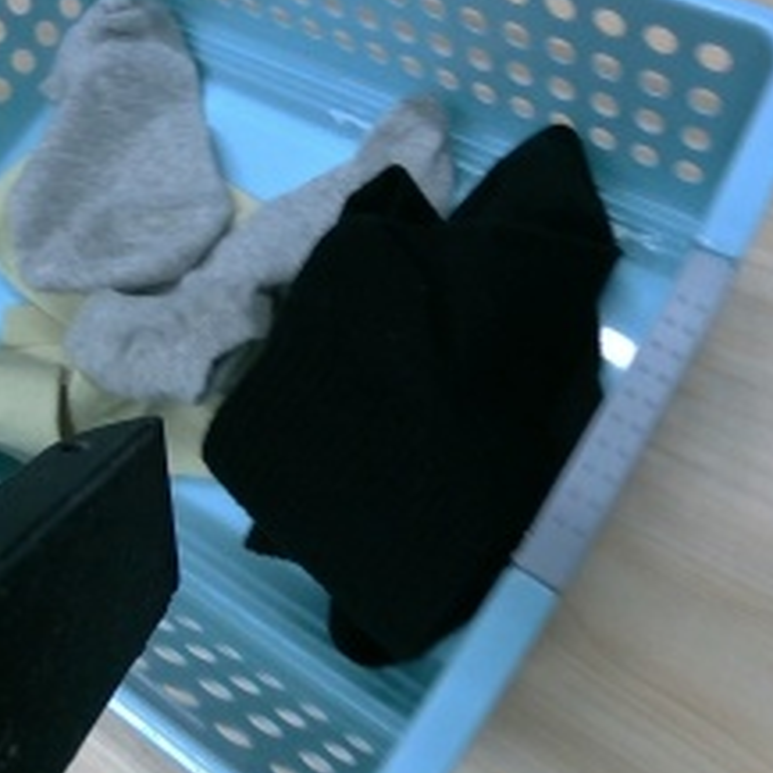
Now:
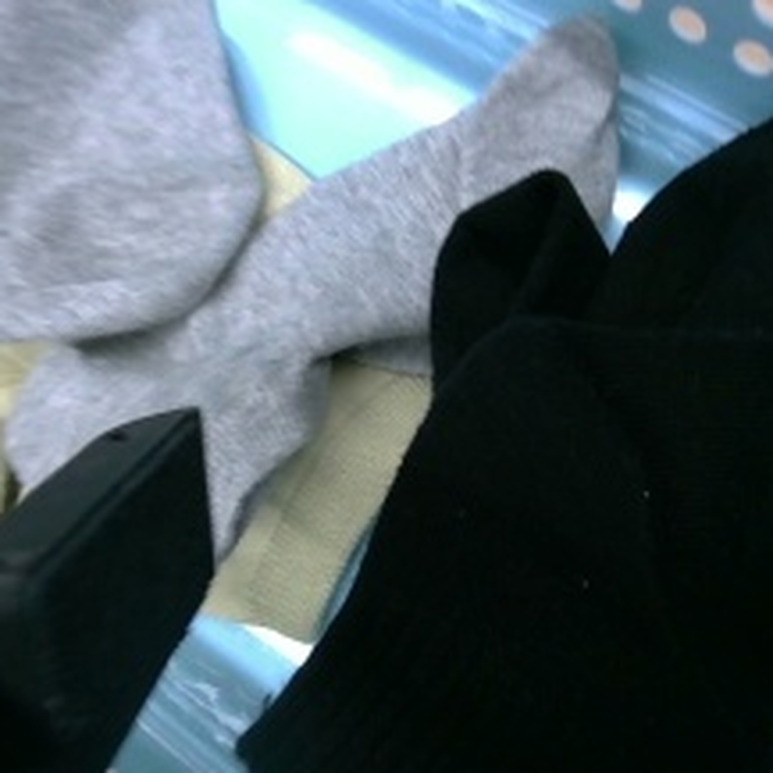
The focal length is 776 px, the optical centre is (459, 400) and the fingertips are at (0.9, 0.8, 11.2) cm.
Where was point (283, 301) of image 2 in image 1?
[241, 260]
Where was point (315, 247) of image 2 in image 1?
[262, 233]
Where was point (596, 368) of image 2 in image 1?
[408, 248]
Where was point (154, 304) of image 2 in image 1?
[161, 265]
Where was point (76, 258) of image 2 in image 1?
[112, 245]
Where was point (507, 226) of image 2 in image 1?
[371, 195]
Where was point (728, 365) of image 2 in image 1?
[484, 244]
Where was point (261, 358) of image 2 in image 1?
[226, 284]
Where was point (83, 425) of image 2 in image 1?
[116, 324]
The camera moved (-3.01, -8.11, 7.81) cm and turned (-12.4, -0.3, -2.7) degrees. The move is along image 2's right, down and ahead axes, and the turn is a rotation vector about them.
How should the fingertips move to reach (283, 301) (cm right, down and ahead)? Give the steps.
In image 1: (241, 260)
Lens distortion: small
Corrected for the turn = (241, 260) rotated by (12.4, 0.3, 2.7) degrees = (242, 66)
Disparity in y = 66 - 301 = -235 px
Pixels from centre = 66 - 400 = -334 px
Depth = (focal length * move down - pixels from centre * move ahead) / disparity = (776 * (-8.11) - (-334) * 7.81) / (-235) = (-6293.36 - (-2608.54)) / (-235) = -3684.82 / (-235) = 15.7 cm
Right of the camera = (x - centre x) * depth / focal length = (283 - 459) * 15.7 / 776 = -3.6 cm
Down from the camera = (y - centre y) * depth / focal length = (301 - 400) * 15.7 / 776 = -2.0 cm
From the fingertips = (right, down, depth) - fingertips = (-3.6, -2.0, 15.7) - (0.9, 0.8, 11.2) = (-4.5, -2.8, 4.5) cm
Between the fingers? no
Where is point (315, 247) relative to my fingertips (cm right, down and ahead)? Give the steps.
In image 1: (262, 233)
Lens distortion: small
Corrected for the turn = (262, 233) rotated by (12.4, 0.3, 2.7) degrees = (264, 36)
Disparity in y = 36 - 247 = -211 px
Pixels from centre = 36 - 400 = -364 px
Depth = (focal length * move down - pixels from centre * move ahead) / disparity = (776 * (-8.11) - (-364) * 7.81) / (-211) = (-6293.36 - (-2842.84)) / (-211) = -3450.52 / (-211) = 16.4 cm
Right of the camera = (x - centre x) * depth / focal length = (315 - 459) * 16.4 / 776 = -3.0 cm
Down from the camera = (y - centre y) * depth / focal length = (247 - 400) * 16.4 / 776 = -3.2 cm
From the fingertips = (right, down, depth) - fingertips = (-3.0, -3.2, 16.4) - (0.9, 0.8, 11.2) = (-3.9, -4.0, 5.2) cm
Between the fingers? no
